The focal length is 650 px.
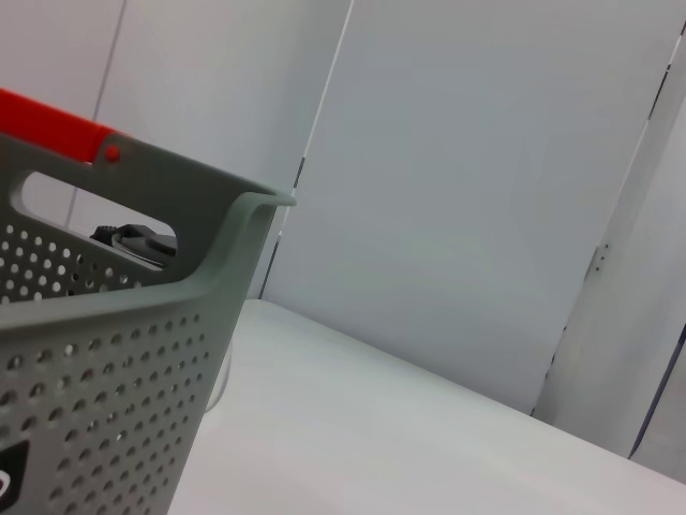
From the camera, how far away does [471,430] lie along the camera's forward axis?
2.151 ft

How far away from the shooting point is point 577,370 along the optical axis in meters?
0.83

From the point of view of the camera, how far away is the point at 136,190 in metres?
0.35

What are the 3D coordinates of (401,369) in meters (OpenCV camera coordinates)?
(0.080, 0.131, 0.790)

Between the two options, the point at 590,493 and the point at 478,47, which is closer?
the point at 590,493

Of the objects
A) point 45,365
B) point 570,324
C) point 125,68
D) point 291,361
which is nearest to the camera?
point 45,365

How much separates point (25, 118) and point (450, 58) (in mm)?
578

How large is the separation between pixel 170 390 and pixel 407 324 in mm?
623

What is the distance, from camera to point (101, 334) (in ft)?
0.65

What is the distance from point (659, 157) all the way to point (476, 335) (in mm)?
304

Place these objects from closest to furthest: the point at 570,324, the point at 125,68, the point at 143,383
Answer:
the point at 143,383
the point at 125,68
the point at 570,324

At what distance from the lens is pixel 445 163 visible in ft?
2.73

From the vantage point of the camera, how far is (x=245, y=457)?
0.45 metres

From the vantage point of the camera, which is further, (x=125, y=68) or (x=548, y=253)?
(x=548, y=253)

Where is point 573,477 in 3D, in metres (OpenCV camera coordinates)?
(0.226, 0.205, 0.624)

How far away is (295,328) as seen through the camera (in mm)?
814

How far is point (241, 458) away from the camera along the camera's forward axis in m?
0.44

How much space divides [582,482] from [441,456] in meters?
0.16

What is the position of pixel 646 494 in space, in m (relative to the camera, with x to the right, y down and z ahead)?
(0.307, 0.230, 0.649)

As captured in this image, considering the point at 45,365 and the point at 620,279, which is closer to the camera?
the point at 45,365

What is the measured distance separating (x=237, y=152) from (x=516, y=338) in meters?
0.41

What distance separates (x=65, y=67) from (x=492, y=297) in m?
0.56

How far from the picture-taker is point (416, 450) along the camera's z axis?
21.98 inches
